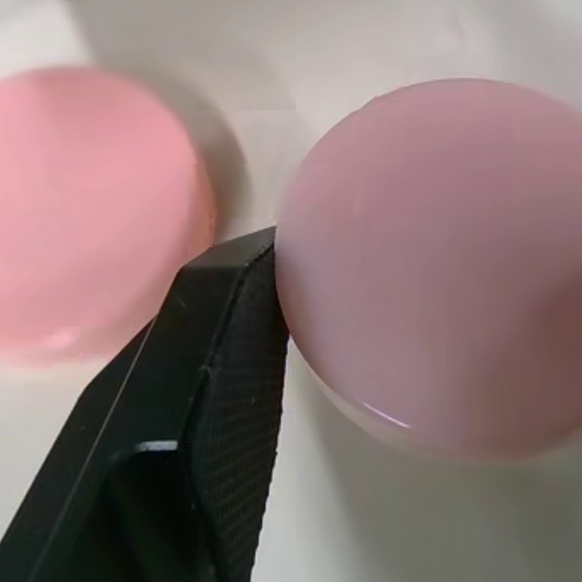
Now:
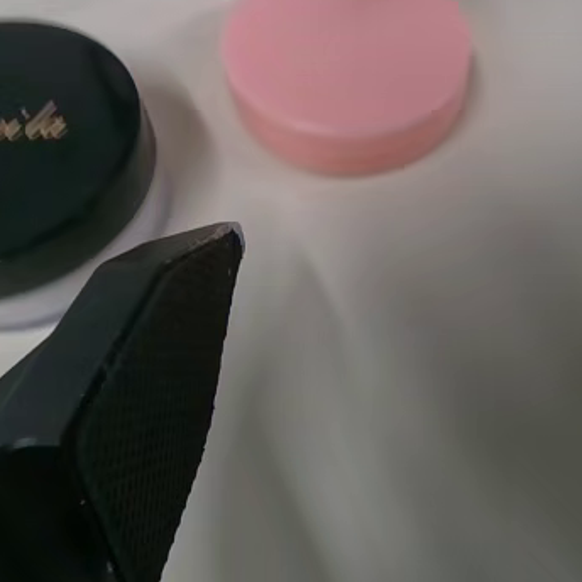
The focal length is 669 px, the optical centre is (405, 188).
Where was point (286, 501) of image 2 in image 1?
out of view
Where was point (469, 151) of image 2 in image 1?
hidden
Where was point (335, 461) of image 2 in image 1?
out of view
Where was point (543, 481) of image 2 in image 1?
out of view
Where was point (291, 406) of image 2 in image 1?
out of view
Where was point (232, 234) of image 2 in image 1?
on the gripper
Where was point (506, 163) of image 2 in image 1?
hidden
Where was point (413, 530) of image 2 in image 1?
out of view
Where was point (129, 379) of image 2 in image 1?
on the gripper
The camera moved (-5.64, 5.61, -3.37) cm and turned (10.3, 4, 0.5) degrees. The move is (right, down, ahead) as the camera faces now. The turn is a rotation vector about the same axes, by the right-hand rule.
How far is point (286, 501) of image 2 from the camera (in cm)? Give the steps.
In image 1: out of view, so can't triangulate
Depth ≈ 11.3 cm
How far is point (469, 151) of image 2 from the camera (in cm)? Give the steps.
In image 1: hidden, so can't triangulate
Depth ≈ 15.9 cm
